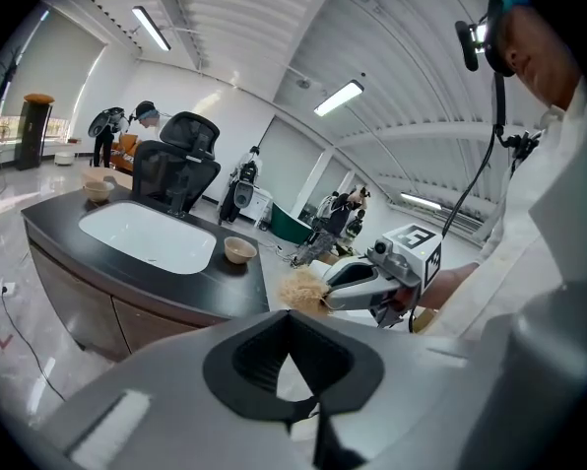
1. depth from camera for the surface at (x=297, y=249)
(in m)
It's roughly 3.32 m from the lens.
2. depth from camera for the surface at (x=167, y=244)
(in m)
It's roughly 0.36 m from the lens.
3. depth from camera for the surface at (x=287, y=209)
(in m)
It's roughly 4.04 m from the lens.
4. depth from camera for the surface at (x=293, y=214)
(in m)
It's roughly 4.08 m from the lens.
